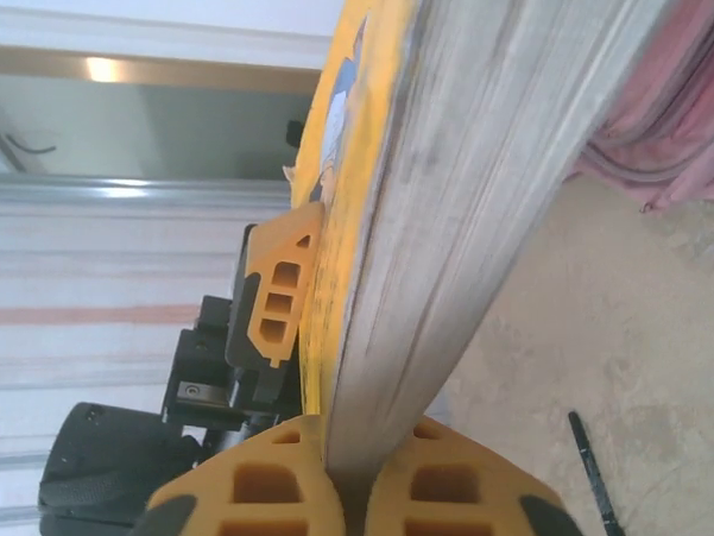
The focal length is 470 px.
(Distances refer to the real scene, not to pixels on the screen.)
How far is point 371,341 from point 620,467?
42.2 cm

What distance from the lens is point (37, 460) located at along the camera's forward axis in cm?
63.8

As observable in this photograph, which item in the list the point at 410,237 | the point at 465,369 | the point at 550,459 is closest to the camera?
the point at 410,237

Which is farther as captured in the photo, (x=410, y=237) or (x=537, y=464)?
(x=537, y=464)

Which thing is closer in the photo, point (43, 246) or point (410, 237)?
point (410, 237)

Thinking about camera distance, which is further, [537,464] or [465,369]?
[465,369]

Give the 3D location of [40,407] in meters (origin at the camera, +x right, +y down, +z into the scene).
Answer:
(-0.456, 0.201, 0.664)

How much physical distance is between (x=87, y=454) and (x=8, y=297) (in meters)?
0.668

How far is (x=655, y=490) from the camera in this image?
13.82 inches

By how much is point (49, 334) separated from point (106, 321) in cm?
8.2

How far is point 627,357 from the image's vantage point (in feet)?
1.249

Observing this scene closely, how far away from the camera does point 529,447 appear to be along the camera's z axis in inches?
20.62

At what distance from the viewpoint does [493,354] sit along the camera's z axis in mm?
609

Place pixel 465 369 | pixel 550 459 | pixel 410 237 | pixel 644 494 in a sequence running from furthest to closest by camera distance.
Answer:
1. pixel 465 369
2. pixel 550 459
3. pixel 644 494
4. pixel 410 237

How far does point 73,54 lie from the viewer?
673mm

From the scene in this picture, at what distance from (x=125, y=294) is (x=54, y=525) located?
0.612 meters

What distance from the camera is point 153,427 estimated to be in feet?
0.789

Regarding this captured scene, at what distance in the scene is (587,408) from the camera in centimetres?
42.7

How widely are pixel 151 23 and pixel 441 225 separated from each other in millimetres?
727

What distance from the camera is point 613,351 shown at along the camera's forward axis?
0.396 metres

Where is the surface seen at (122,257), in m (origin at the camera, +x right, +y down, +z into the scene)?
(-0.398, -0.018, 0.787)

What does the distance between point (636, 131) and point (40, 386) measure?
0.793 meters

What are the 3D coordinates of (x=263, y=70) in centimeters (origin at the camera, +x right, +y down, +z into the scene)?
(-14.3, -30.2, 71.0)
